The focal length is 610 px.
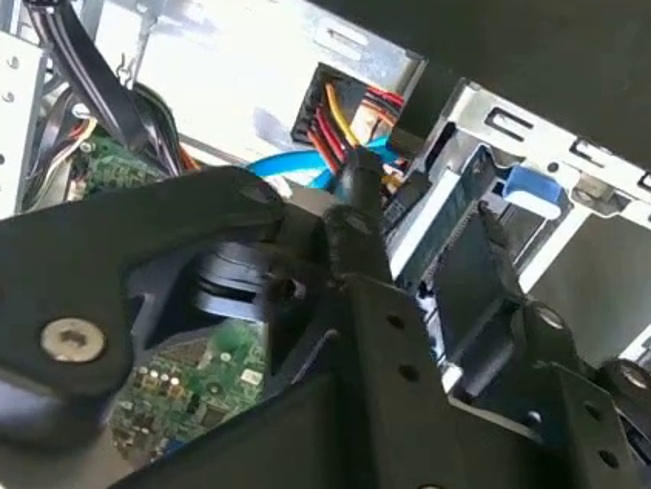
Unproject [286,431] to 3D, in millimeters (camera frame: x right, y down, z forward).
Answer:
(-5, 23, 76)

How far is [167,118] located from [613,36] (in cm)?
19.3

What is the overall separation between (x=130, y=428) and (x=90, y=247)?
42.2 cm

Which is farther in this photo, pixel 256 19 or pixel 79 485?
pixel 256 19

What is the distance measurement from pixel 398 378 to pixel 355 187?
0.228ft

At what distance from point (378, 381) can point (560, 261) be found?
9.65 inches

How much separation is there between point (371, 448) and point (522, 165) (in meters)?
0.119

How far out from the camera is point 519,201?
17.0 centimetres

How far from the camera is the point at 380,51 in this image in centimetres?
14.4

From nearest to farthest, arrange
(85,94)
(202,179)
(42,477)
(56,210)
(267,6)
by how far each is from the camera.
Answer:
(42,477), (56,210), (202,179), (267,6), (85,94)

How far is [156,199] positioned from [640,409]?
0.093 meters

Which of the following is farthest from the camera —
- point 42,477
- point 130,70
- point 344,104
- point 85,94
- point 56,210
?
point 130,70

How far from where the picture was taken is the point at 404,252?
0.663ft

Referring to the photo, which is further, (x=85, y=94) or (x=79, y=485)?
(x=85, y=94)

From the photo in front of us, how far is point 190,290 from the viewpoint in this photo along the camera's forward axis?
10.6 cm

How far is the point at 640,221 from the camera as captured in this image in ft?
0.571

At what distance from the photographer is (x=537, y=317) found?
0.408 ft

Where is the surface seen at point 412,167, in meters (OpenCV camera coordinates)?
(0.023, -0.020, 0.160)

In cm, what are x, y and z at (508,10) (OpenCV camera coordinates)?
(4.0, -5.2, 13.2)

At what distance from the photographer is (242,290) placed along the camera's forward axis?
11.2 centimetres

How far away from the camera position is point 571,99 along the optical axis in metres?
0.141

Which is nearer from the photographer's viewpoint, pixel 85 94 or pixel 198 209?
pixel 198 209

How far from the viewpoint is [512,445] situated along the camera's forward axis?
0.292ft
